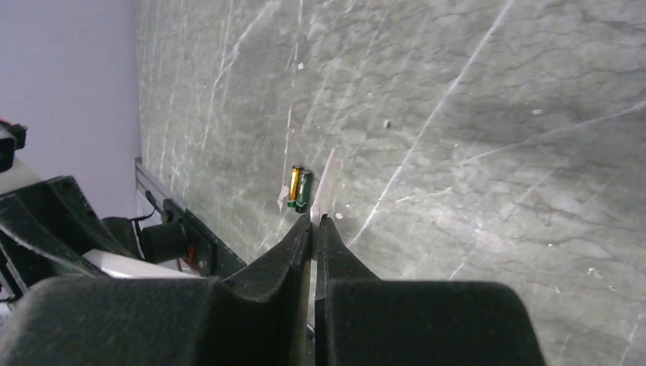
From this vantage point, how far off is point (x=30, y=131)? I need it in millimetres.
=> 597 mm
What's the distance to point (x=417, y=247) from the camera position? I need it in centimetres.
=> 24.2 cm
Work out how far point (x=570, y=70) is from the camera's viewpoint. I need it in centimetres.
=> 16.3 cm
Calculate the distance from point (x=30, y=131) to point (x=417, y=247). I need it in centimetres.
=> 72.0 cm
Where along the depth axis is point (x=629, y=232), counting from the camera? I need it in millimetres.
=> 155 mm
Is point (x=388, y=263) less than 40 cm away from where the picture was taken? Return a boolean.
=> true
